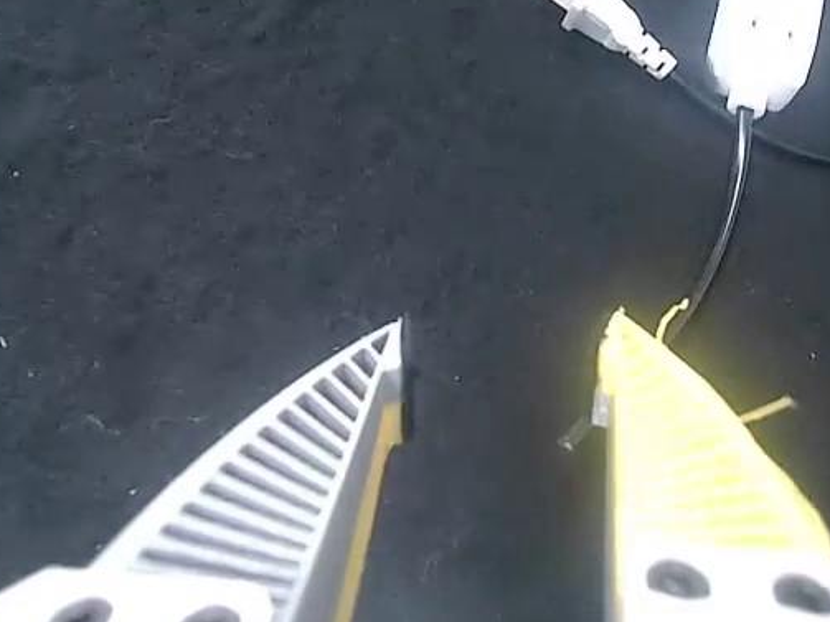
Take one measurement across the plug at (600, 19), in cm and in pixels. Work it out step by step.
True span ~ 1.7 cm
Edges: (583, 34), (623, 0)
Apparent span = sqrt((623 - 583)**2 + (34 - 0)**2) = 52 px
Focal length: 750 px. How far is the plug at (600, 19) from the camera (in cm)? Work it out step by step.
Distance = focal length * true span / apparent span = 750 * 1.7 / 52 = 24.5 cm
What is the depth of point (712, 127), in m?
0.252
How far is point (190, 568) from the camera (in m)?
0.078
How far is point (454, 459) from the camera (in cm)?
19.4
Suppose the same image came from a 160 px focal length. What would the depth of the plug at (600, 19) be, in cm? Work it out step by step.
Distance = focal length * true span / apparent span = 160 * 1.7 / 52 = 5.2 cm
